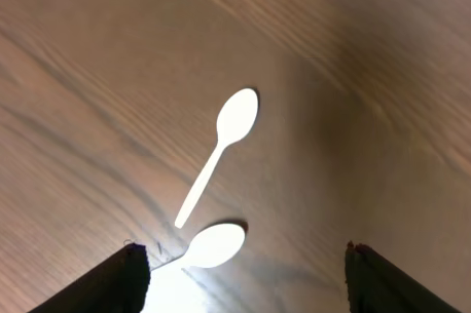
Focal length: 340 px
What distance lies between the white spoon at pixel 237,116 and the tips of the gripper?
0.286 meters
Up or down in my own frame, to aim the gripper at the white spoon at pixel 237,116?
down
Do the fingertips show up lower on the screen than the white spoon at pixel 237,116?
yes
